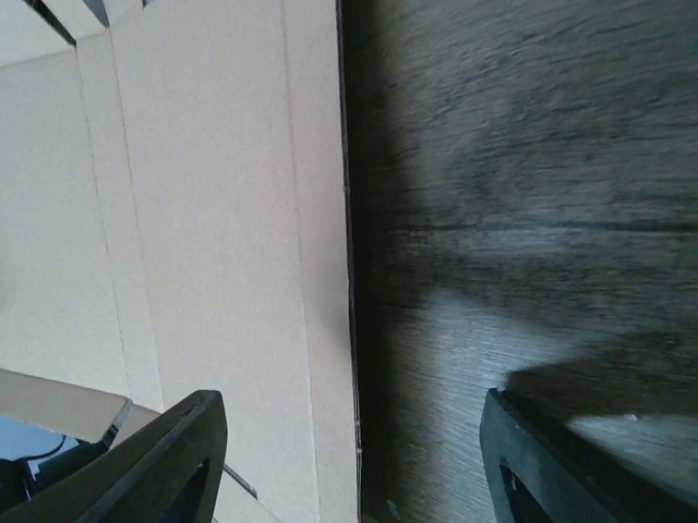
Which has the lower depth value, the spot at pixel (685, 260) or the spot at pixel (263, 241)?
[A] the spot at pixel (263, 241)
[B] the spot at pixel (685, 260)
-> B
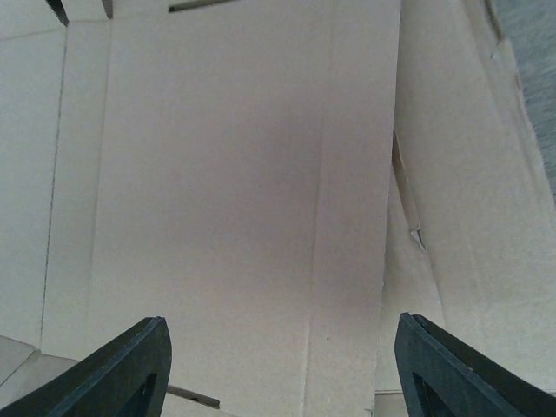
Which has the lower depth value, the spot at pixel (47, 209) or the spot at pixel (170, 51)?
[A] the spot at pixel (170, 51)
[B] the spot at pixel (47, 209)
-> A
